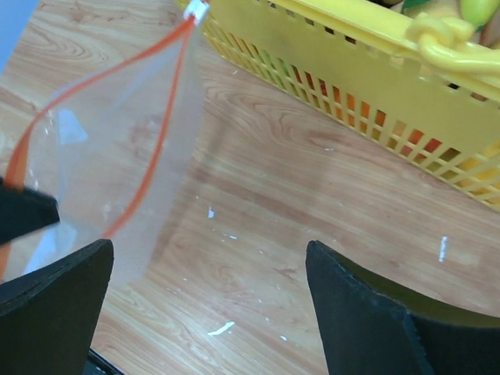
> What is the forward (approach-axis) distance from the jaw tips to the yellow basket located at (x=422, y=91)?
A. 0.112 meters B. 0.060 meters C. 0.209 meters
A.
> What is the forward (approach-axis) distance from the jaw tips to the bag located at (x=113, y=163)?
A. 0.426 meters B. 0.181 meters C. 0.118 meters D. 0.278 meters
D.
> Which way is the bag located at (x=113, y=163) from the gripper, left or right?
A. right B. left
B.
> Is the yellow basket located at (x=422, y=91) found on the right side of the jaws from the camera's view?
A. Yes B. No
A.
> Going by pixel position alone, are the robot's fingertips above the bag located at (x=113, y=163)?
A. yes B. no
B.
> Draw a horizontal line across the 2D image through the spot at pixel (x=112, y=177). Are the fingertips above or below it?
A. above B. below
B.
